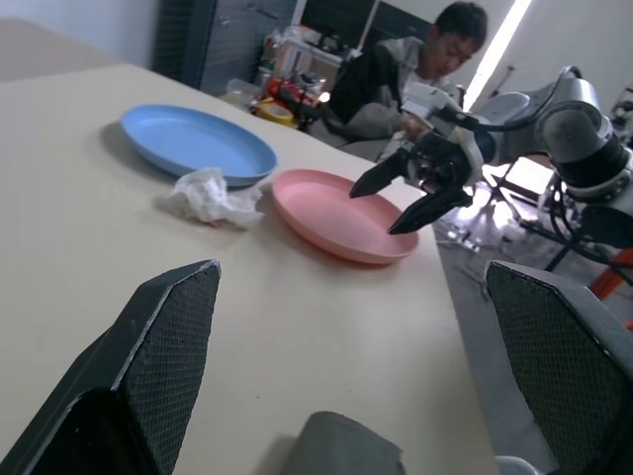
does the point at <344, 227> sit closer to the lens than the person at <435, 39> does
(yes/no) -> Yes.
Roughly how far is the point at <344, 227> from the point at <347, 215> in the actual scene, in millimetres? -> Roughly 38 millimetres.
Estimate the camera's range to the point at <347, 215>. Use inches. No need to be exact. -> Roughly 20 inches.
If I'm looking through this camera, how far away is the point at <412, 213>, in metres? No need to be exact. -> Roughly 0.39 metres.
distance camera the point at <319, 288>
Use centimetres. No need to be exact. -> Roughly 37 centimetres.
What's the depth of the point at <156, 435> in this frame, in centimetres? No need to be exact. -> Roughly 6 centimetres.
